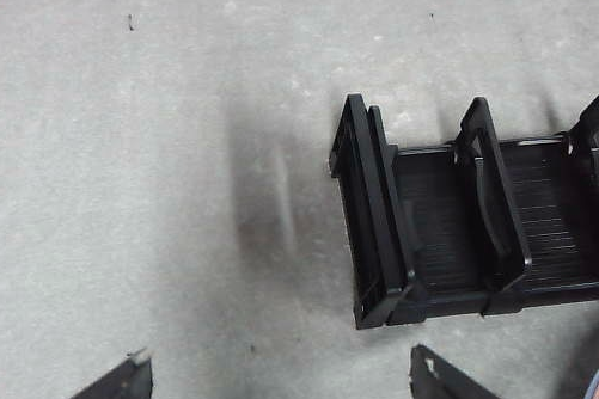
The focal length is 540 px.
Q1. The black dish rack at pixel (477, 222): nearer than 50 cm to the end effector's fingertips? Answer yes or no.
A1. Yes.

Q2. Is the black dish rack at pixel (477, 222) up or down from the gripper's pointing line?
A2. Down.

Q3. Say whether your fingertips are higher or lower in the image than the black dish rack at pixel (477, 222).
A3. Lower.

